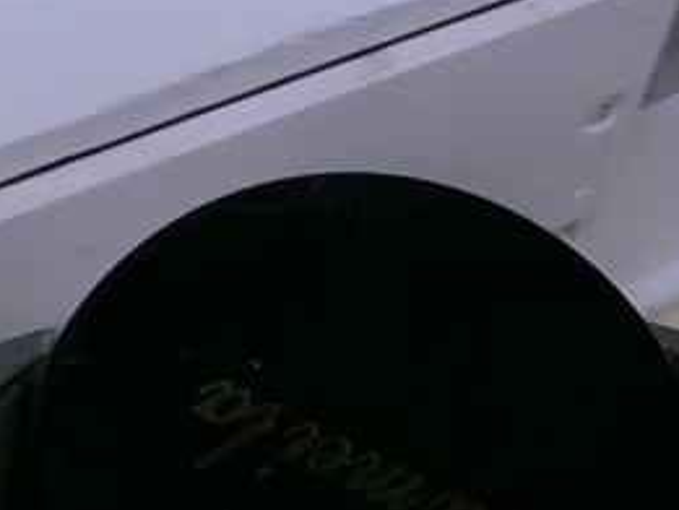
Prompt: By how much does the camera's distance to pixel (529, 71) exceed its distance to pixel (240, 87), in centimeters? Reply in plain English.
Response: Depth-wise, pixel (529, 71) exceeds pixel (240, 87) by 2.4 cm.

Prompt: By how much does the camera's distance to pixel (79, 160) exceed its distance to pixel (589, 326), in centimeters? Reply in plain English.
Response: Depth-wise, pixel (79, 160) exceeds pixel (589, 326) by 3.9 cm.

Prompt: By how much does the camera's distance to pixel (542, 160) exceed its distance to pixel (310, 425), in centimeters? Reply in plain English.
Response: Depth-wise, pixel (542, 160) exceeds pixel (310, 425) by 9.0 cm.

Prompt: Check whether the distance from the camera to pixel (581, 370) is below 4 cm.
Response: Nope.

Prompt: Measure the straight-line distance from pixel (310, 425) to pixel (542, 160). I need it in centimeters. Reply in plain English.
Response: The real-world distance between pixel (310, 425) and pixel (542, 160) is approximately 10.0 cm.

